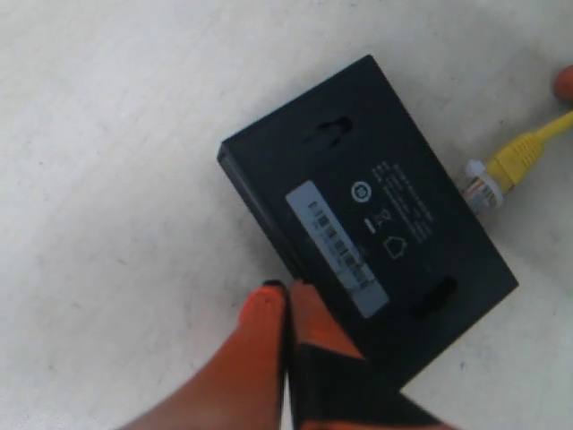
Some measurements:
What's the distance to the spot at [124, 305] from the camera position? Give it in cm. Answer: around 12.4 cm
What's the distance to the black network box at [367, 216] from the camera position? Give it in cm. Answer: around 11.8 cm
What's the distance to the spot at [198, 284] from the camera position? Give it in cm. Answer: around 12.9 cm
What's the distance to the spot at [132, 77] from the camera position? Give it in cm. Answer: around 13.3 cm
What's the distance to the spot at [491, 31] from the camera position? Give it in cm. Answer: around 16.4 cm
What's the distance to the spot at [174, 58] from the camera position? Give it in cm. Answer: around 13.6 cm
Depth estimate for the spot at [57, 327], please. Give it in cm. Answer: around 12.0 cm
